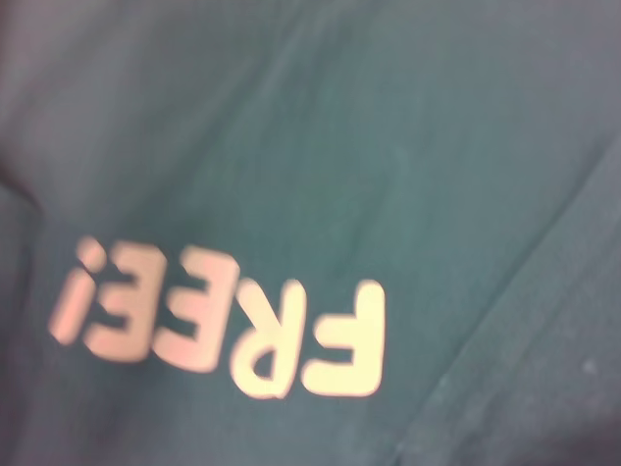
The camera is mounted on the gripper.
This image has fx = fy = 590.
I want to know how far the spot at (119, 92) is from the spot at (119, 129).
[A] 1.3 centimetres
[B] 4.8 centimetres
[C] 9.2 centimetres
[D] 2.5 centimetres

[D] 2.5 centimetres

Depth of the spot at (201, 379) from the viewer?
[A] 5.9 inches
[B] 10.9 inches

[B] 10.9 inches

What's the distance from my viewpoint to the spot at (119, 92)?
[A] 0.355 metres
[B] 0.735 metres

[A] 0.355 metres

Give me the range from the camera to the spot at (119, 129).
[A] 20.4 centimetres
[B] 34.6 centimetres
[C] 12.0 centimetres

[B] 34.6 centimetres

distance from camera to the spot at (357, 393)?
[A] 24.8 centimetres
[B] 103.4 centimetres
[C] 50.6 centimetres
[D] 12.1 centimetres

[A] 24.8 centimetres

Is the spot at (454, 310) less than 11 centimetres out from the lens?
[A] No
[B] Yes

[A] No

